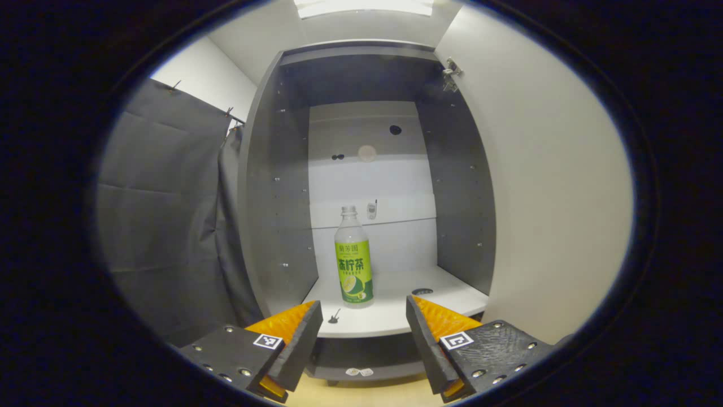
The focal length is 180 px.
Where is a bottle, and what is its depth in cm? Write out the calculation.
Position in the image: (350, 238)
Opposite edges: (336, 258), (369, 255)
Span in pixels = sqrt((369 - 336)**2 + (258 - 255)**2) = 33 px
Real span ~ 6.1 cm
Depth = focal length * real span / span in pixels = 180 * 6.1 / 33 = 33.3 cm
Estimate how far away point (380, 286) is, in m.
0.421
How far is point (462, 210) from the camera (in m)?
0.360
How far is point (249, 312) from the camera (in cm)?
70.3
